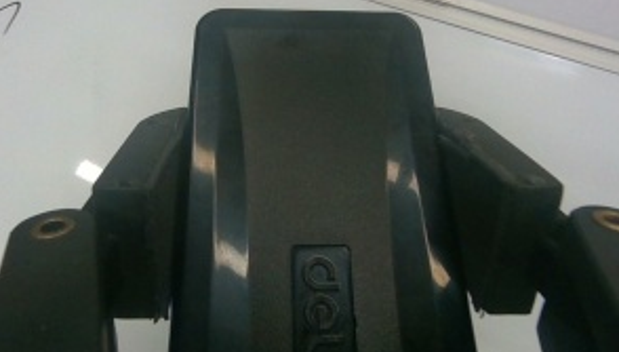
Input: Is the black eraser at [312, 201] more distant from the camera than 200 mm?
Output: No
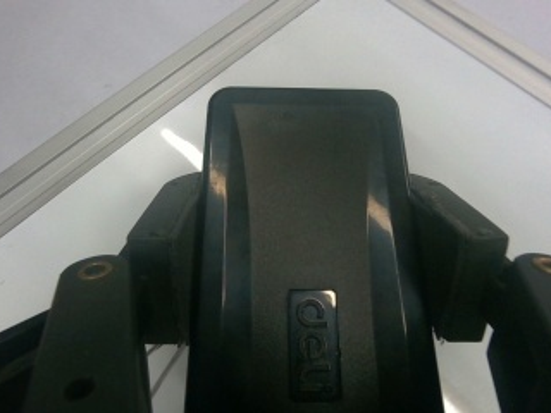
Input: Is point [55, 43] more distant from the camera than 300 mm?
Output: No
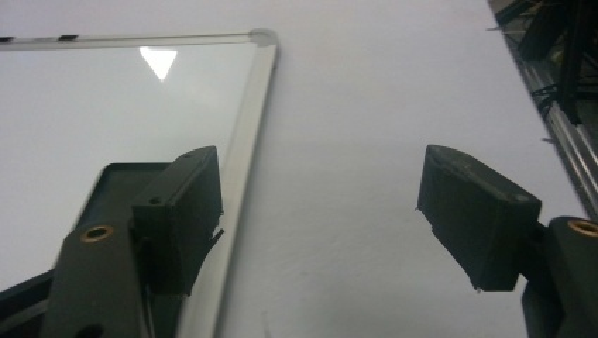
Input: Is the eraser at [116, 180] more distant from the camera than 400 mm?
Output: No
